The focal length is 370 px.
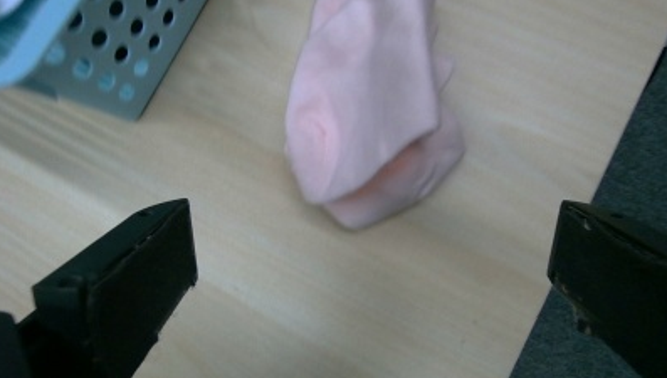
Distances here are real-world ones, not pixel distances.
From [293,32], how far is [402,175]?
0.342 feet

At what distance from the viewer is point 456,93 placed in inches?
7.79

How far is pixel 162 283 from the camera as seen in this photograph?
2.97 inches

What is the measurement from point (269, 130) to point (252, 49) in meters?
0.049

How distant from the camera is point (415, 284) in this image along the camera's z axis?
19.1 centimetres

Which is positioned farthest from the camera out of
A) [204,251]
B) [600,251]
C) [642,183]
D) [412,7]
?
[642,183]

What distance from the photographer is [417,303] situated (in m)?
0.190

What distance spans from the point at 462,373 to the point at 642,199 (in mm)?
879

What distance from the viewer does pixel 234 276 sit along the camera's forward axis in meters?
0.200

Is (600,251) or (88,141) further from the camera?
(88,141)

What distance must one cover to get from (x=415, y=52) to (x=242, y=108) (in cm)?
9.9

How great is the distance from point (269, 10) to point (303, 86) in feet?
0.191

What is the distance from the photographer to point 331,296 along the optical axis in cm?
19.4

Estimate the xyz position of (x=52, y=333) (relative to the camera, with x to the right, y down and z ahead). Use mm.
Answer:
(-42, 22, 55)

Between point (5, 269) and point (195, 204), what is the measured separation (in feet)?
0.390

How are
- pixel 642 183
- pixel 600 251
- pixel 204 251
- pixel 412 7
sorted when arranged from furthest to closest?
pixel 642 183 > pixel 204 251 > pixel 412 7 > pixel 600 251

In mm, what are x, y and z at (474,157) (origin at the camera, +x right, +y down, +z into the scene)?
(75, -17, 194)

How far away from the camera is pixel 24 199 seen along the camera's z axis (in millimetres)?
214

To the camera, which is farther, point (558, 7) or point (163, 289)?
point (558, 7)

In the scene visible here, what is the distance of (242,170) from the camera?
204 millimetres

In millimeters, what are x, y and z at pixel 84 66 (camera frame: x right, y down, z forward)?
(-110, -54, 161)

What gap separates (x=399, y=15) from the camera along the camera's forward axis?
18.1cm

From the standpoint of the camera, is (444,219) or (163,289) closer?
(163,289)
